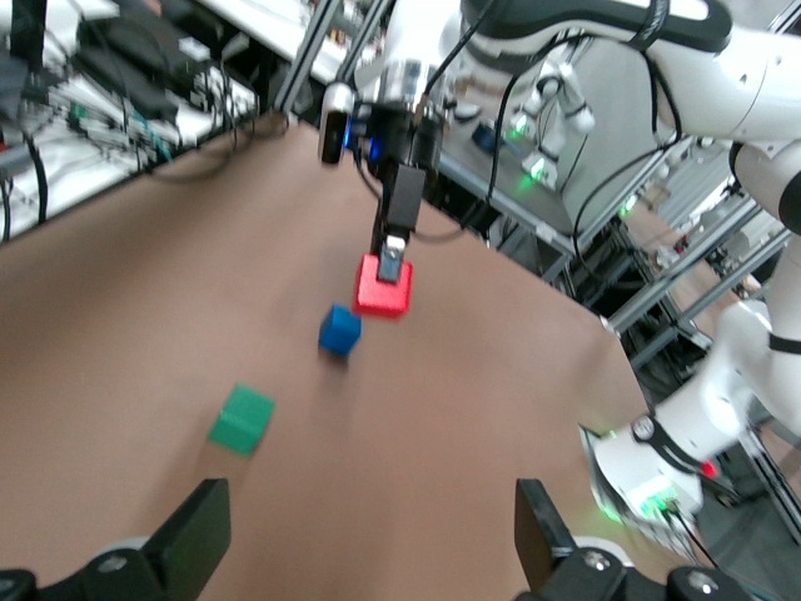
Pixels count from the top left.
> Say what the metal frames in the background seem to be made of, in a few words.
Aluminum, by the look of it
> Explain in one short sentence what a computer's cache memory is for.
It keeps frequently used data close at hand so the processor can get it faster.
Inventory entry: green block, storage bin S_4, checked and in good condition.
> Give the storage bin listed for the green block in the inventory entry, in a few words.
Bin S_4
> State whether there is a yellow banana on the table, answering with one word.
No
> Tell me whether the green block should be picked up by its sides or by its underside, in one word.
Sides
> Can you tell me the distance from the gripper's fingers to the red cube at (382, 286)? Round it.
34 cm
